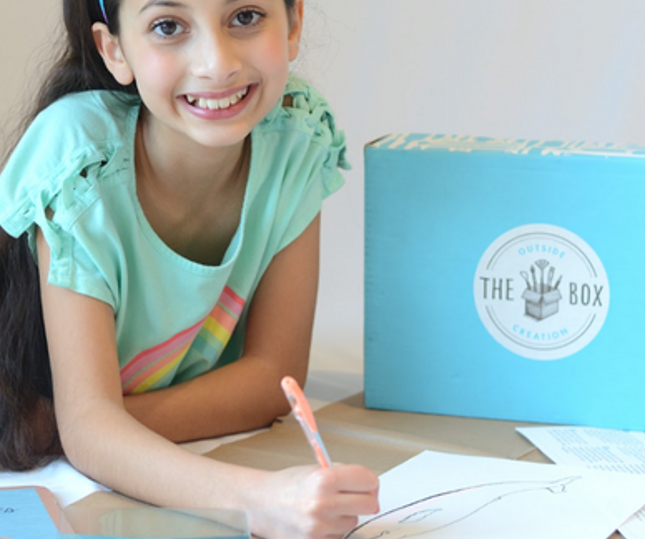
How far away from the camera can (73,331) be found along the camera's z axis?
1.15 metres

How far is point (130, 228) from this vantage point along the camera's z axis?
1216mm

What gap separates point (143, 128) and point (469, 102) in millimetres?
975

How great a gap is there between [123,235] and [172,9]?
238 mm

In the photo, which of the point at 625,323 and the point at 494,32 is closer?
the point at 625,323

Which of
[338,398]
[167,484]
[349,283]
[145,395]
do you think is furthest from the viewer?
[349,283]

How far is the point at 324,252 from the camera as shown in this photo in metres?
2.05

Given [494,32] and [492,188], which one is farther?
[494,32]

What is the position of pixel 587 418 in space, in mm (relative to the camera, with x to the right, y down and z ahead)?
(288, 162, 1333)

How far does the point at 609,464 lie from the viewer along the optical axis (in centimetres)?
119

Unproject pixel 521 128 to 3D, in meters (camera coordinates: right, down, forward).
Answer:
(0.34, -0.24, 2.09)

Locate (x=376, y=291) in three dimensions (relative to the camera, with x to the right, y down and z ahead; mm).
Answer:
(62, 26, 1399)

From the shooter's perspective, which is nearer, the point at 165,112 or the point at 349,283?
the point at 165,112

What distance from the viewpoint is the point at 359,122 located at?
85.5 inches

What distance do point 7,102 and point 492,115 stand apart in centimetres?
92

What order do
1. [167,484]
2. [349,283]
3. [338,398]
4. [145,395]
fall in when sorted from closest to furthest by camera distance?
[167,484] < [145,395] < [338,398] < [349,283]

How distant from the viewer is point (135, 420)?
1122 millimetres

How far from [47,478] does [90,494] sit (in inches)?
3.2

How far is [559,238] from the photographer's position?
1.32 metres

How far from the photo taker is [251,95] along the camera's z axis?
1.17 meters

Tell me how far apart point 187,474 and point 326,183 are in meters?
0.49

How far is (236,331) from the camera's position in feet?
4.70

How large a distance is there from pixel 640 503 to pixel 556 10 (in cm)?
122
